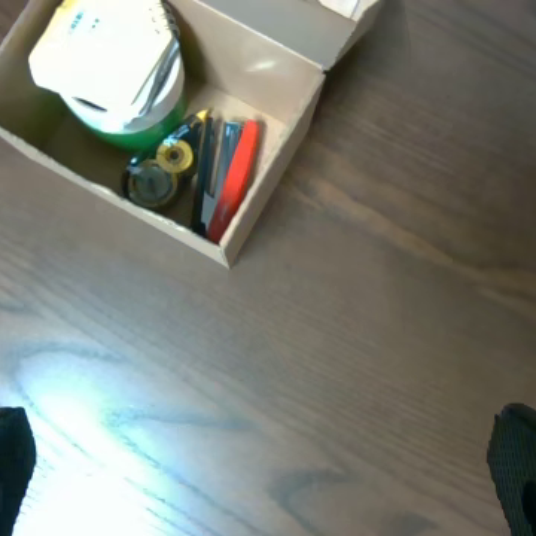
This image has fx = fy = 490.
[request] Give the sideways, vertical and forward/back distances from the fingertips to the box at [264, 45]. Roughly is fine.
[reply] Right 0 centimeters, up 7 centimeters, forward 28 centimeters
